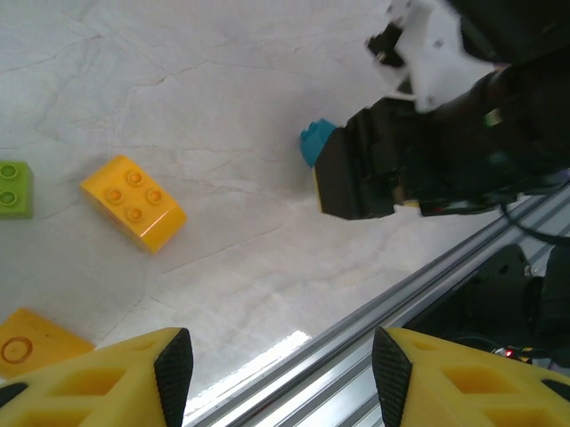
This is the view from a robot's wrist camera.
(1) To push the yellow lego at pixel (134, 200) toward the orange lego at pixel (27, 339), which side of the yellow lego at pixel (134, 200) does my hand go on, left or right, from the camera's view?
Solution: Right
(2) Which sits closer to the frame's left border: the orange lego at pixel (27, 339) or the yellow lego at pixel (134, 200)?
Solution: The orange lego
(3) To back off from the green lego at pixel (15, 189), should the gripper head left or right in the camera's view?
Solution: Right
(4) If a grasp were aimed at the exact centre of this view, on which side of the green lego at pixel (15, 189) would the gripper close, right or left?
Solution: Right
